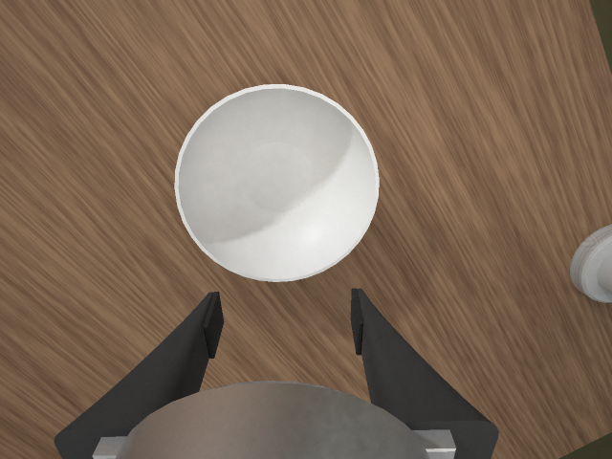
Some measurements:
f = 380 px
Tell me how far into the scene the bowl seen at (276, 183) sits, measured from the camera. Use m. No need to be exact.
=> 0.36 metres
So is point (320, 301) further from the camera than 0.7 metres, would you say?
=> no
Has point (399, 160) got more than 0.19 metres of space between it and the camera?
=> yes
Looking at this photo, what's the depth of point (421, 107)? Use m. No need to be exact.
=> 0.35 metres
